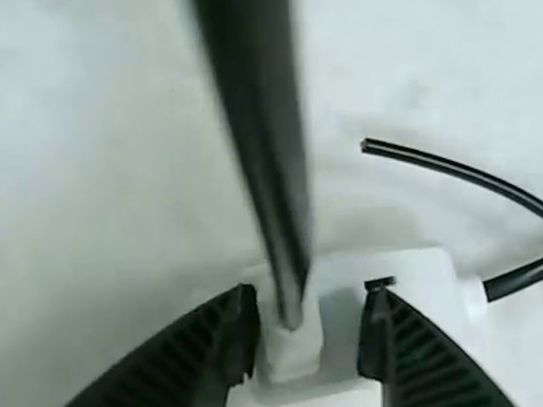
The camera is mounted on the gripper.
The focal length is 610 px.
Check whether the distance from the camera to point <467, 246> is below 8 centimetres. True or false?

false

If I'm looking through this camera, how far away is the table located at <19, 231>? Roughly is fine.

16 centimetres

distance camera point <85, 60>
Roughly is fine.

16 centimetres

Tell me how far into the scene point <45, 183> sits, measured from the camera. Roughly is fine.

16 centimetres

How much distance lies between point <119, 95> and the table located at <19, 231>, point to point? Roughly is fine.

4 centimetres

Measure point <156, 267> to point <45, 183>, straight line. Roughly is fine.

4 centimetres

So how far away from us is point <156, 267> in this picture? Roughly is fine.

15 centimetres

